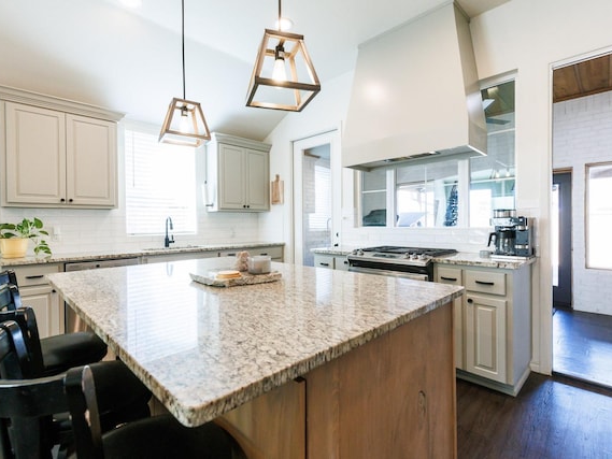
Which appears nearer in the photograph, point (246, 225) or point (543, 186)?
point (543, 186)

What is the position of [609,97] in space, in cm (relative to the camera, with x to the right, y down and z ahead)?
(374, -163, 412)

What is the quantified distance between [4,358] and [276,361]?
0.67m

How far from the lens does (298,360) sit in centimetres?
68

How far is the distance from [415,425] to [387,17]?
10.6 feet

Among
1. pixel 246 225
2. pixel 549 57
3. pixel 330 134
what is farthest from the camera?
pixel 246 225

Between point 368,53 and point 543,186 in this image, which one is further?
point 368,53

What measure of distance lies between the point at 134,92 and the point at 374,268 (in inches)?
123

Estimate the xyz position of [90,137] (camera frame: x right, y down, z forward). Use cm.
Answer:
(-221, -95, 328)

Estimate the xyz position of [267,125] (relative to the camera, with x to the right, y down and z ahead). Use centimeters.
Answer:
(-57, -152, 474)

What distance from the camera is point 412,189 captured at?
3.52 meters

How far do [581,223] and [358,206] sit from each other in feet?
9.90

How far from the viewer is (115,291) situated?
1.43m

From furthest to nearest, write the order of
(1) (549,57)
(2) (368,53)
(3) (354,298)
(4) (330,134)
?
(4) (330,134) > (2) (368,53) > (1) (549,57) > (3) (354,298)

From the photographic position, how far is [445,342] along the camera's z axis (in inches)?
54.6

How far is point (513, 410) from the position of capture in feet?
7.08

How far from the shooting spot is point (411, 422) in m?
1.15

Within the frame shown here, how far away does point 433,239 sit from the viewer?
3.29m

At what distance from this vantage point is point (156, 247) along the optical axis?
402 centimetres

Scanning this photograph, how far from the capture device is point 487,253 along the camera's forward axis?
2.78 meters

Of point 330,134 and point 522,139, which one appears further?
point 330,134

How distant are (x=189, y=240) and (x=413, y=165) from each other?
2972 millimetres

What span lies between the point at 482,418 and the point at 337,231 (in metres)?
2.42
